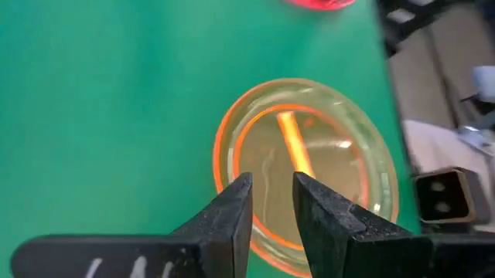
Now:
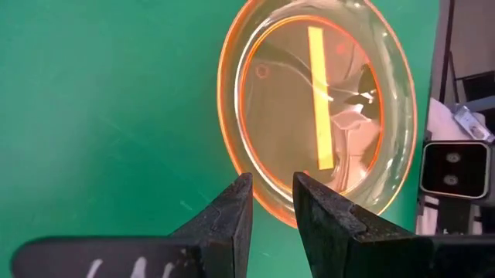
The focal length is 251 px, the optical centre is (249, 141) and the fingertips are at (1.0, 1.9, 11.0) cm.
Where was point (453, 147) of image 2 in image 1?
[435, 178]
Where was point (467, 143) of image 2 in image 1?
[445, 172]
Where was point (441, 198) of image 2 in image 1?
[440, 226]
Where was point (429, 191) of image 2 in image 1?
[428, 222]
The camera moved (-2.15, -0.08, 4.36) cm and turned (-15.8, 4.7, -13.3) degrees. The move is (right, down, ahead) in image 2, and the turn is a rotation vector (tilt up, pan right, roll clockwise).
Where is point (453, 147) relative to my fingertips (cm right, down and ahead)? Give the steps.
Same point in image 1: (435, 178)
Lens distortion: small
Without the rotation = (435, 178) rotated by (15.8, -4.7, 13.3) degrees = (397, 145)
Parallax in x = 397 - 453 = -56 px
Pixels from centre = 397 - 249 = 148 px
Depth = (focal length · move right - pixels from centre · move ahead) / parallax = (251 · (-2.15) - 148 · 4.36) / (-56) = (-539.65 - 645.28) / (-56) = -1184.93 / (-56) = 21.2 cm
Right of the camera ≈ 17.5 cm
Down from the camera ≈ 0.5 cm
From the fingertips = (right, down, depth) - fingertips = (17.5, 0.5, 21.2) - (1.0, 1.9, 11.0) = (16.5, -1.4, 10.2) cm
Between the fingers? no
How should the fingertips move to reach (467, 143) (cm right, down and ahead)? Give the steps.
Same point in image 1: (445, 172)
Lens distortion: small
Without the rotation = (445, 172) rotated by (15.8, -4.7, 13.3) degrees = (407, 142)
Parallax in x = 407 - 467 = -60 px
Pixels from centre = 407 - 249 = 158 px
Depth = (focal length · move right - pixels from centre · move ahead) / parallax = (251 · (-2.15) - 158 · 4.36) / (-60) = (-539.65 - 688.88) / (-60) = -1228.53 / (-60) = 20.5 cm
Right of the camera ≈ 18.1 cm
Down from the camera ≈ 0.1 cm
From the fingertips = (right, down, depth) - fingertips = (18.1, 0.1, 20.5) - (1.0, 1.9, 11.0) = (17.1, -1.8, 9.5) cm
Between the fingers? no
